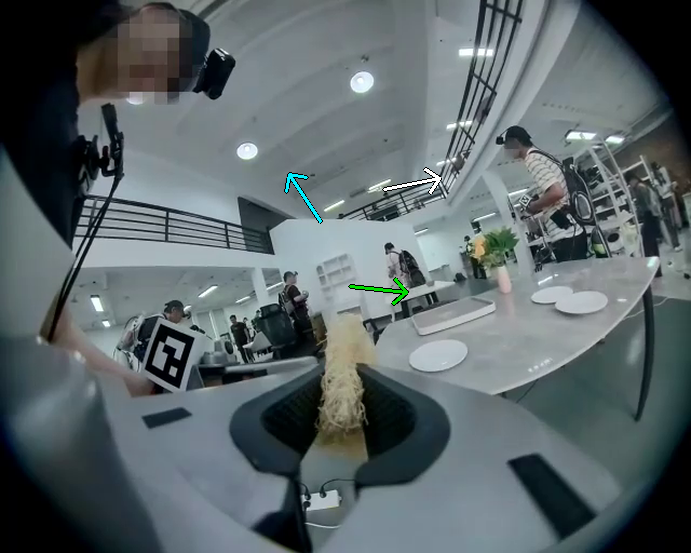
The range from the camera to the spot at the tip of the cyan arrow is 4.91 meters.
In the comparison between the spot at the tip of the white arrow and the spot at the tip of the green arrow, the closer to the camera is the spot at the tip of the green arrow.
